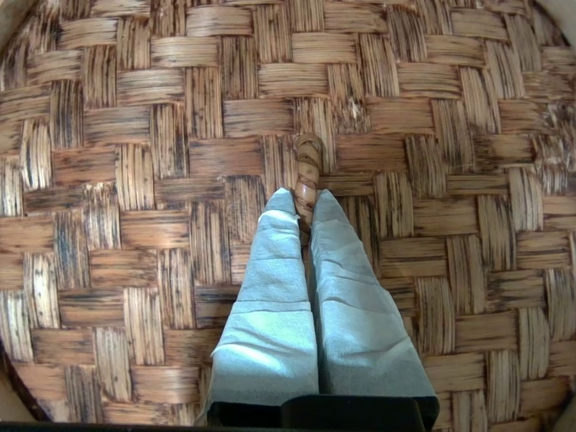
Could you estimate how far the surface at (513, 104) is from the camera? [centimeters] Round it. Answer: Relative to the camera, the surface at (513, 104) sits at a depth of 15 cm.
Tell me if the surface at (402, 273) is beyond 20 cm from the camera. Answer: No.
Depth to the surface at (17, 386), please. [centimeters] Round it. Answer: From where the picture was taken, the surface at (17, 386) is about 13 cm away.
Along the viewing direction, how far away is the surface at (476, 158)? [centimeters] Round it. Answer: The z-distance from the camera to the surface at (476, 158) is 14 cm.
Is the surface at (152, 61) out past 8.9 cm from the camera? Answer: Yes.
What's the distance to the surface at (14, 141) from the camera position? [centimeters] Round it. Answer: By my estimate, the surface at (14, 141) is 14 cm from the camera.
